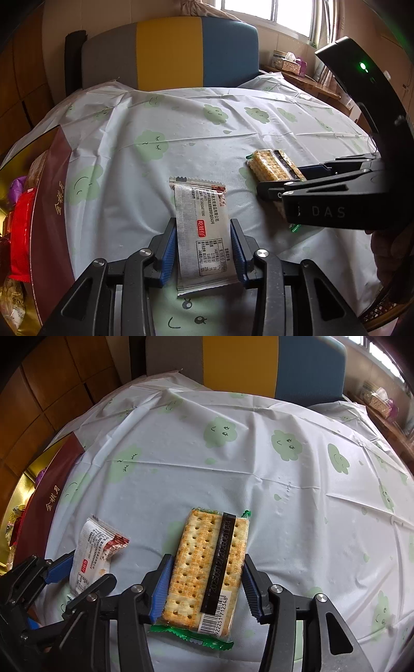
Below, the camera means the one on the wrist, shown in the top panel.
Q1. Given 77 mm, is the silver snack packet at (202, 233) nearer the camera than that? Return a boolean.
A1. false

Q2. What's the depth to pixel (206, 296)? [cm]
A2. I'd estimate 8.9 cm.

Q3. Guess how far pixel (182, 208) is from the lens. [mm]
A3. The depth is 114 mm.

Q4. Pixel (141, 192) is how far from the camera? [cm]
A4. Close to 14.7 cm.

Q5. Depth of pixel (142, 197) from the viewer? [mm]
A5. It's about 143 mm away.

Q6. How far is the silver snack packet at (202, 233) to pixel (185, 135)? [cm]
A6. Close to 15.1 cm.

